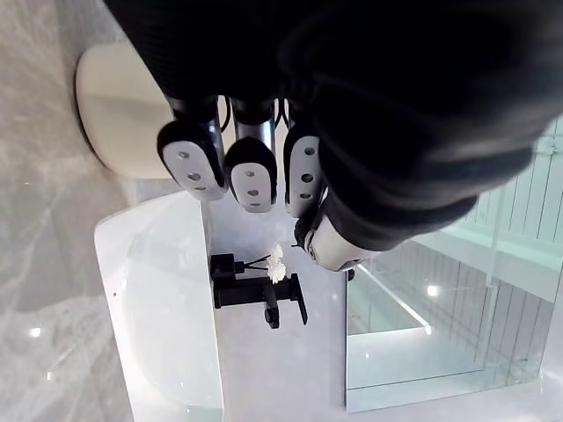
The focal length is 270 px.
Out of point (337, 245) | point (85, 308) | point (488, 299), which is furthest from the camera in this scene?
point (488, 299)

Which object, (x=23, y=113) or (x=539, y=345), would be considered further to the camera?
(x=539, y=345)

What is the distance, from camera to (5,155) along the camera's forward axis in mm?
100

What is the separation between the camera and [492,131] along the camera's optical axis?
43 mm

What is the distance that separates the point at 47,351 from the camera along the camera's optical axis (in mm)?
112

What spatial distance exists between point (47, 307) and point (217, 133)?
10.8 cm

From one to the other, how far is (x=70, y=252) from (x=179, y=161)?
91mm

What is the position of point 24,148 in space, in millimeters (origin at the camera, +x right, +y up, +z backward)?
(-111, 30, -110)

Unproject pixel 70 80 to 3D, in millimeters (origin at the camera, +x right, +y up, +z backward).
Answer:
(-124, 79, -149)

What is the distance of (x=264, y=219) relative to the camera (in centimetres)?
58.4

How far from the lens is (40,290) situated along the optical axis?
4.44 inches

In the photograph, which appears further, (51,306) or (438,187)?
(51,306)

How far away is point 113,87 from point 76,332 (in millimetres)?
136

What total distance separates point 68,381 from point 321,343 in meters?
0.615

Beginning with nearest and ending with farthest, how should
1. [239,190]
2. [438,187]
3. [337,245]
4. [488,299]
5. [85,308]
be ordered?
[438,187], [337,245], [239,190], [85,308], [488,299]

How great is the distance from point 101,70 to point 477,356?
3.547 feet

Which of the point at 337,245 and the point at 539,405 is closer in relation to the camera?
the point at 337,245

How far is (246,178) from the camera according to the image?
10.5 cm

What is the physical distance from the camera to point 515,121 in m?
0.042

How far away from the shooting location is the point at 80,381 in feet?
0.437

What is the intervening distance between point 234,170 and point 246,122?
0.018 metres

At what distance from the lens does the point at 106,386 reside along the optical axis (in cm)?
15.9

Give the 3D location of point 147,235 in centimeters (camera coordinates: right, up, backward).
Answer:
(-20.5, -2.2, -38.3)
